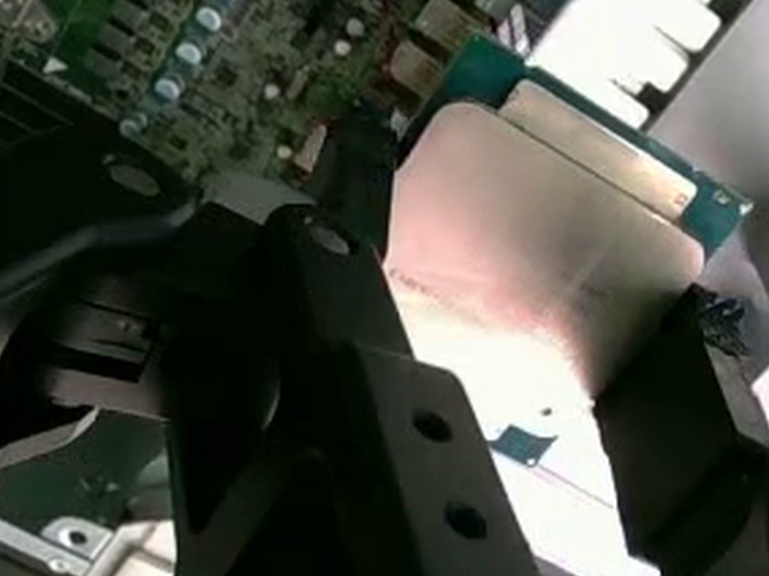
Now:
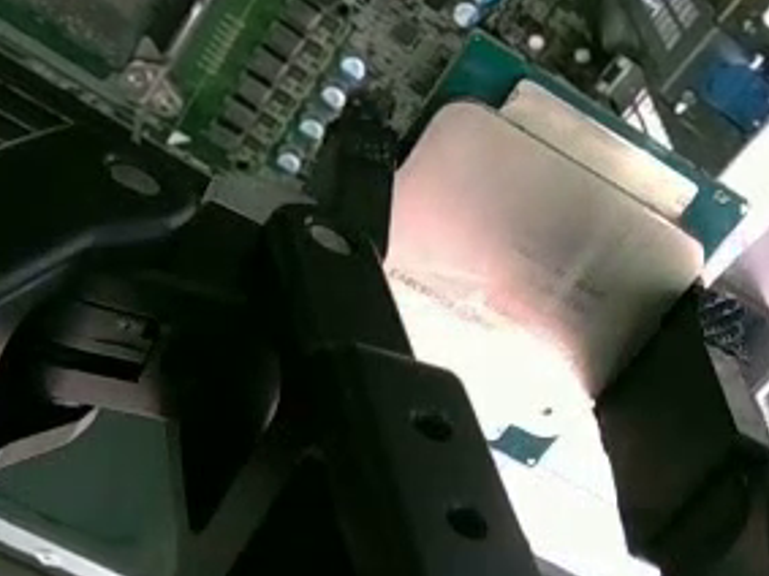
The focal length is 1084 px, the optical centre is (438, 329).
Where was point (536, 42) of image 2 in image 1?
out of view
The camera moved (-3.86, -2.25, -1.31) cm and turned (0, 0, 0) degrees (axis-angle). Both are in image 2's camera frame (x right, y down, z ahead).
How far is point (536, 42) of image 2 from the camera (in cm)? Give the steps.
In image 1: out of view, so can't triangulate
Depth by eye ≈ 34.3 cm
